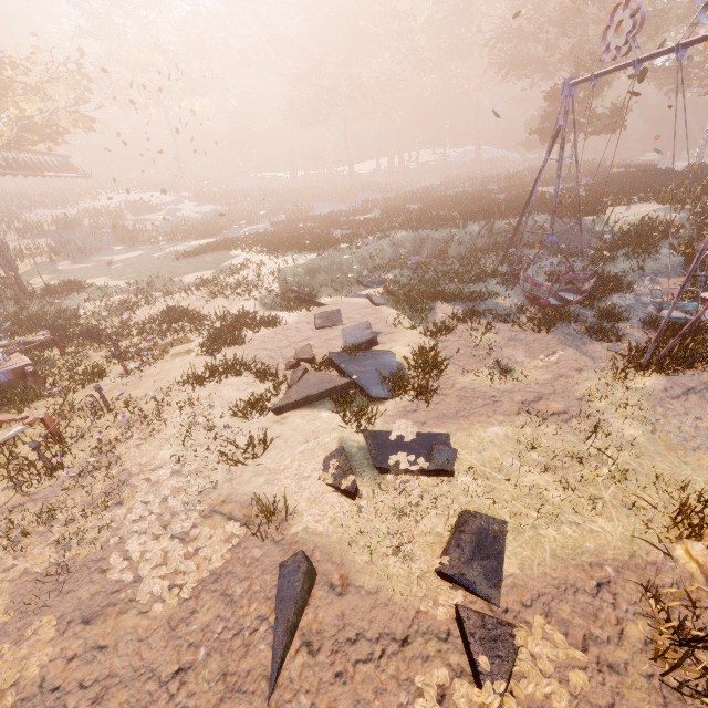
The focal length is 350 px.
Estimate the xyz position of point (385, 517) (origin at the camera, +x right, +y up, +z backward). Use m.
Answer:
(0.47, -2.44, -5.30)

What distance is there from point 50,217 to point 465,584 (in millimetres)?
50533

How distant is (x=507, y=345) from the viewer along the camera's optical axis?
32.7 ft

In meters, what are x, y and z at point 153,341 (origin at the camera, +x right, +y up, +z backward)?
(-6.70, 0.42, -11.82)

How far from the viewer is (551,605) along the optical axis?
13.5 ft

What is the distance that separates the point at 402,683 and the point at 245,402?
6.00 m

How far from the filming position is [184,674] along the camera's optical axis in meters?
4.00

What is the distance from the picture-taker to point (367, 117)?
178ft

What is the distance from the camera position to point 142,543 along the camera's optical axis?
5285mm

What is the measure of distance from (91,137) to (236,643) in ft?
314

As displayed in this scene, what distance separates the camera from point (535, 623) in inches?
155

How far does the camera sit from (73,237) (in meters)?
30.0

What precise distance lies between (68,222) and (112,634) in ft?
143

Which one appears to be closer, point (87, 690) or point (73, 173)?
point (87, 690)

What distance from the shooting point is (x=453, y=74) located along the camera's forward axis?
203 ft

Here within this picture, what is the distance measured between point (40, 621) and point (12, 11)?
101 metres

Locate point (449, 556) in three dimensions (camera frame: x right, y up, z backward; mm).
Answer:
(1247, -2645, -4613)

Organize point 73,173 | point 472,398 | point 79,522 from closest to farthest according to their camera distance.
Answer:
point 79,522, point 472,398, point 73,173

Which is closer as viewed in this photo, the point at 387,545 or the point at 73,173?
the point at 387,545

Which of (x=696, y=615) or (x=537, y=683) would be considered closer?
(x=537, y=683)

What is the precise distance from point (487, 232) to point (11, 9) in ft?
298

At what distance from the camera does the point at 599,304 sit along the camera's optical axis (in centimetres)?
1160

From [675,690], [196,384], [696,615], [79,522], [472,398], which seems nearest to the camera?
[675,690]
